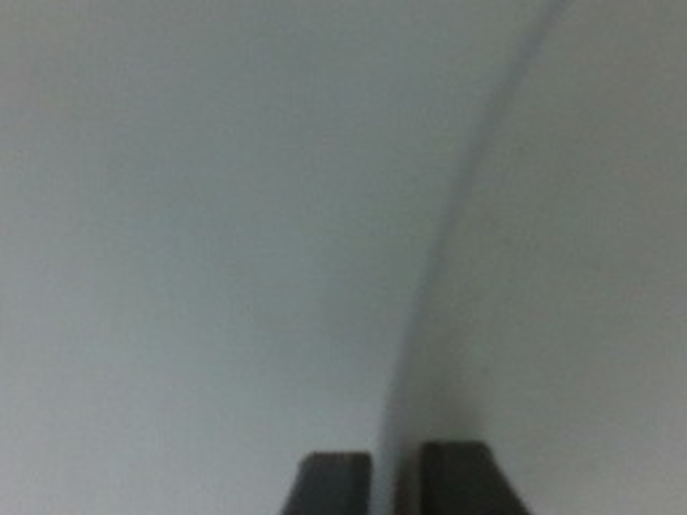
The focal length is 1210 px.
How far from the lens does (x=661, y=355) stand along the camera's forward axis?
5.10 inches

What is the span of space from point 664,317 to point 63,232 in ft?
0.208

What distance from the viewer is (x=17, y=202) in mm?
124

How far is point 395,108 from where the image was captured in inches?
4.74

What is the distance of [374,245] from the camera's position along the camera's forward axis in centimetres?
12.7

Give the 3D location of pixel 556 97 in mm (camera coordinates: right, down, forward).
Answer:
(21, -16, 120)

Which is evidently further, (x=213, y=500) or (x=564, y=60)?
(x=213, y=500)

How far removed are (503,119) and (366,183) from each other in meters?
0.015

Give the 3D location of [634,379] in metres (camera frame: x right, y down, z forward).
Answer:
(0.031, 0.013, 0.131)

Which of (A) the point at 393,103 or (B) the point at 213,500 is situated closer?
(A) the point at 393,103

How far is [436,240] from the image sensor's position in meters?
0.128

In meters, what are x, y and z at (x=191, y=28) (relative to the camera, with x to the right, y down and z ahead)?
(-0.015, -0.022, 0.116)

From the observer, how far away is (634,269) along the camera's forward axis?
0.126m

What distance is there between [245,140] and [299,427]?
3.5 cm

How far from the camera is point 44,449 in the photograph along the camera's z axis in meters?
0.136

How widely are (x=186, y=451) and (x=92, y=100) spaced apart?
1.66 inches

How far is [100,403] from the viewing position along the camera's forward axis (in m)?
0.134

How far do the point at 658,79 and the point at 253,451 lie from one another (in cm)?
6.0

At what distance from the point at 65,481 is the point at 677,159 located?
7.6cm

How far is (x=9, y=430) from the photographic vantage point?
135 mm
